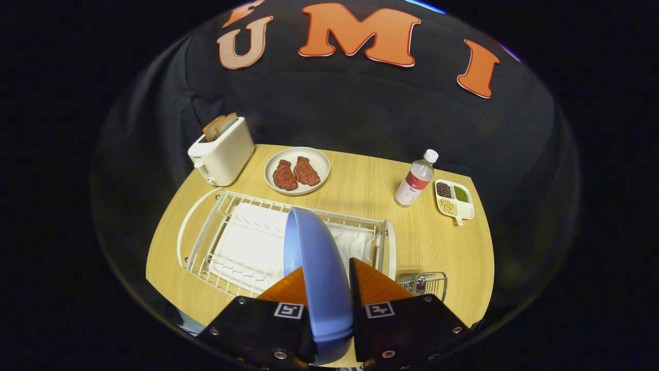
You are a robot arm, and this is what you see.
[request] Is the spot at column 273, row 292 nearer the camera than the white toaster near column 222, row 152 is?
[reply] Yep.
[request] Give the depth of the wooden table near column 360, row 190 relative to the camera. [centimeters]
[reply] About 46.0 centimeters.
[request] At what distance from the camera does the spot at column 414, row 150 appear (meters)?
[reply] About 0.554 meters.
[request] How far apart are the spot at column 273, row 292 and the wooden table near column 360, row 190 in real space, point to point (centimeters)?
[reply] About 40.2 centimeters.
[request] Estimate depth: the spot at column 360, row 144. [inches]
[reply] About 23.4 inches.
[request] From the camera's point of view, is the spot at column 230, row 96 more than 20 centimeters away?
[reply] Yep.
